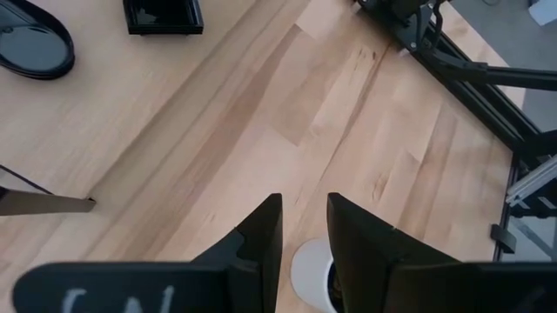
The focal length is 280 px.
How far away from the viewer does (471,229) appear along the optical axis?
0.447 metres

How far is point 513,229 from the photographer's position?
479 mm

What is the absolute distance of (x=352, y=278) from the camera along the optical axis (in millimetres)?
79

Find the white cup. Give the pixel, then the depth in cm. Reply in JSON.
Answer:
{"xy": [310, 274], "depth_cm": 27.2}

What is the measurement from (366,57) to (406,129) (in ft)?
0.412

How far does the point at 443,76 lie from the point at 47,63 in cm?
53.3

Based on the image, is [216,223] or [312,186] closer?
[216,223]

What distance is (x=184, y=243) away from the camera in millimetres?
277

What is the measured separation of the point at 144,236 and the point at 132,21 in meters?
0.191

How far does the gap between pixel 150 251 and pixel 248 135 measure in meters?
0.156

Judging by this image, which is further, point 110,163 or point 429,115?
point 429,115

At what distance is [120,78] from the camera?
0.240m

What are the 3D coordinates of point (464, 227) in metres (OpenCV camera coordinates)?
(0.291, 0.108, 0.442)

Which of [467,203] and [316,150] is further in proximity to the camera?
[467,203]

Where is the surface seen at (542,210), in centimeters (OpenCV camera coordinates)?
(57.5, 11.3, 61.1)

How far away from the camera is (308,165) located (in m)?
0.350

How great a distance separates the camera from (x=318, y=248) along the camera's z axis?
0.297m

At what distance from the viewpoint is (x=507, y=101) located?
526mm
